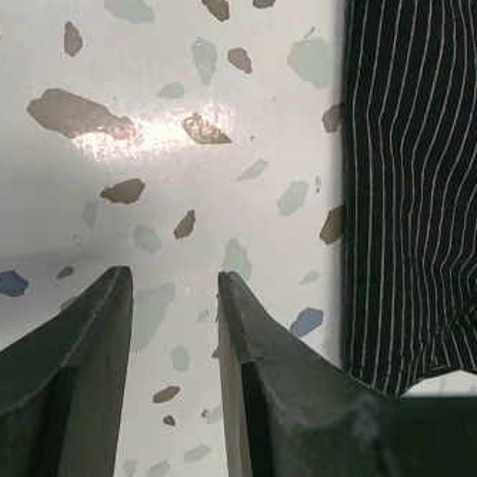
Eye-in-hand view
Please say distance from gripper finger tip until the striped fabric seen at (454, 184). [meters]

0.135

